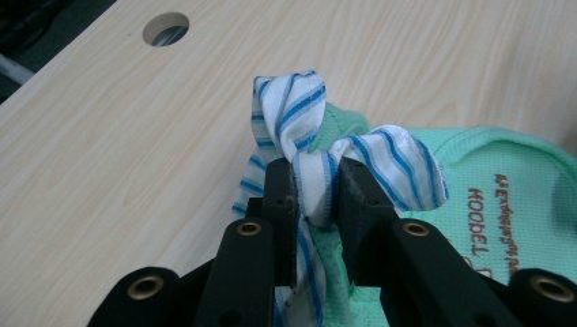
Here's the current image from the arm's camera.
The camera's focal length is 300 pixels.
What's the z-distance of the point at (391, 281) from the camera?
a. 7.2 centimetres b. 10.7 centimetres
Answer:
a
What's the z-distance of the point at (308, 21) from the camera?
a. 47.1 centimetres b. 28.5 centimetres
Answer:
b
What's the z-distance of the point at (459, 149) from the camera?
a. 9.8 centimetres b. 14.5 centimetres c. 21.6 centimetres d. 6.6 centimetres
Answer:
c
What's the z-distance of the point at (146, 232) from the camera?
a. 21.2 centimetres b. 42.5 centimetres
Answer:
a
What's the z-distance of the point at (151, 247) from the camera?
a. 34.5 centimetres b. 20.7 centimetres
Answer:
b
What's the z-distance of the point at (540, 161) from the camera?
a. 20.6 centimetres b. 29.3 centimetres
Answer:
a
